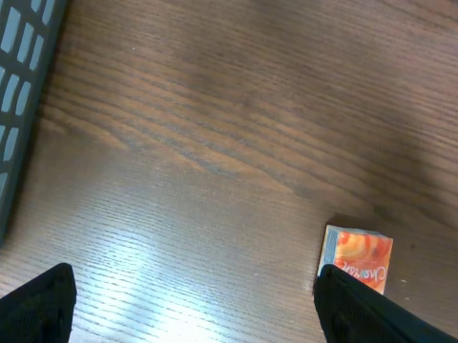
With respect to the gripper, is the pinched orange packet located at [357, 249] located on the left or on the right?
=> right
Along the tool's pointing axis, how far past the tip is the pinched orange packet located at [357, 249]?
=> 5.5in
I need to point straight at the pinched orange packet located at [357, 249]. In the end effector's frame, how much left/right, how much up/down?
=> right: 5.6in, down: 4.2in
